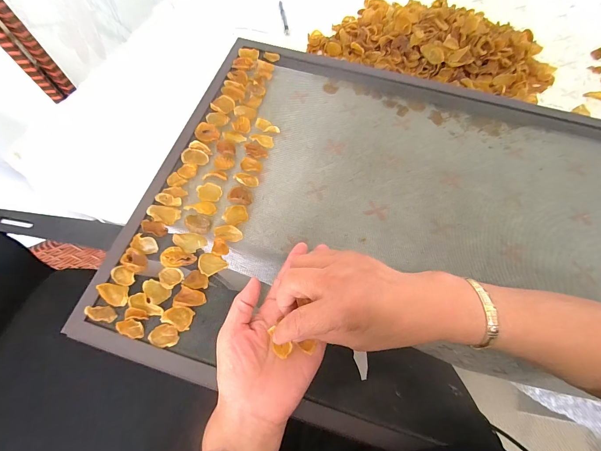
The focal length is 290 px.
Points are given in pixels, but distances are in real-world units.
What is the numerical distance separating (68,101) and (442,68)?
2.085ft

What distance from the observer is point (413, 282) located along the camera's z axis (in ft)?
0.78

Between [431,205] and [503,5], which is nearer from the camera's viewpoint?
[431,205]

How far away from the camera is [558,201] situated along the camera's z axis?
14.92 inches

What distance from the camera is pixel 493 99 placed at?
441mm

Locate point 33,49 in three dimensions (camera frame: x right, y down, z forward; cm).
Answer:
(-45.1, -29.8, 50.5)

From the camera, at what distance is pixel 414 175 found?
16.13 inches

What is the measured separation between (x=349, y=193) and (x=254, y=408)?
0.27 meters

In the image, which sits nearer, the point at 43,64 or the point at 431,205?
the point at 431,205

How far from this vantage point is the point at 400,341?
215 mm

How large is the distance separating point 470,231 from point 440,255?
0.182 feet

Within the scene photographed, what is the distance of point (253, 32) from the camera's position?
561mm

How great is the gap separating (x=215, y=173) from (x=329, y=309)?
26.3cm

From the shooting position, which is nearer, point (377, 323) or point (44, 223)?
point (377, 323)

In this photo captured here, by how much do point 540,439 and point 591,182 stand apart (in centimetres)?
84.5

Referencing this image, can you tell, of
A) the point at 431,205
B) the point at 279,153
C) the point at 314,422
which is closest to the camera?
the point at 314,422

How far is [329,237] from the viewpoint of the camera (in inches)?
14.71

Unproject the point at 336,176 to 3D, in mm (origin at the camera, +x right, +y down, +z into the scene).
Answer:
(52, -70, 412)

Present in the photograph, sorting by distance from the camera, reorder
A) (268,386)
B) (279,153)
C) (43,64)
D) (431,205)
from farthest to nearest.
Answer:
(43,64), (279,153), (431,205), (268,386)

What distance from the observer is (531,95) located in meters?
0.46

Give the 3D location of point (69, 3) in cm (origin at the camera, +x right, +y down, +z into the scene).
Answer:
(-43.5, -42.0, 55.8)

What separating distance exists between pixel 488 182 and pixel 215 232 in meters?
0.38

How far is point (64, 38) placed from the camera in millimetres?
561
